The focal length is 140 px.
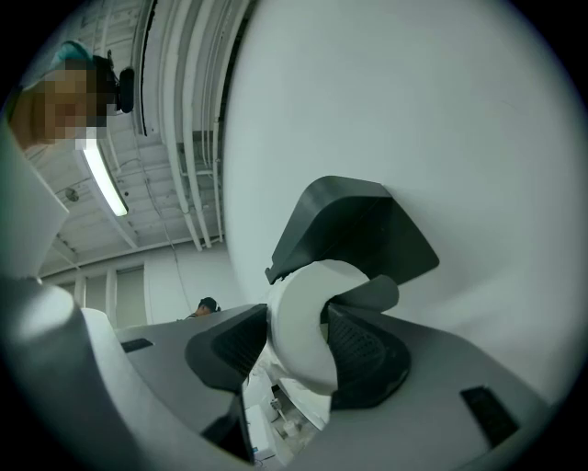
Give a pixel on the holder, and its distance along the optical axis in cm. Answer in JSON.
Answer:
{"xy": [354, 231], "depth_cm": 16.1}

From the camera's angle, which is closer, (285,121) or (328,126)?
(328,126)

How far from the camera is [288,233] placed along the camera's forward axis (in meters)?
0.116

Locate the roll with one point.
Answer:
(303, 336)

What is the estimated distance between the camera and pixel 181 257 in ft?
6.799

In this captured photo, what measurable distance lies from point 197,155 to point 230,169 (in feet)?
3.037

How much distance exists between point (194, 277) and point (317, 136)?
2574mm

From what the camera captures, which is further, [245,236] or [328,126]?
[245,236]

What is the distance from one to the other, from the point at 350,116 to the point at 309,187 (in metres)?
0.136

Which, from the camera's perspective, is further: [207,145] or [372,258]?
[207,145]

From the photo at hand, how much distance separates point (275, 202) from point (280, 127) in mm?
181

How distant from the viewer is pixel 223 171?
4.195ft

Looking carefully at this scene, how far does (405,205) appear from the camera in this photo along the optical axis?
0.111 metres

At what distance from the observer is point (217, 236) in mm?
2429

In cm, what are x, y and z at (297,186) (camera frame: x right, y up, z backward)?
(0.6, 9.2, -25.8)

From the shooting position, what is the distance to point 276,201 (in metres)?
0.346

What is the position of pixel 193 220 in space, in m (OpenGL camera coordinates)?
(-1.592, 0.219, -1.918)

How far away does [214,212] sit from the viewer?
2.124 meters

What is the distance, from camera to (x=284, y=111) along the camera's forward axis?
240 mm
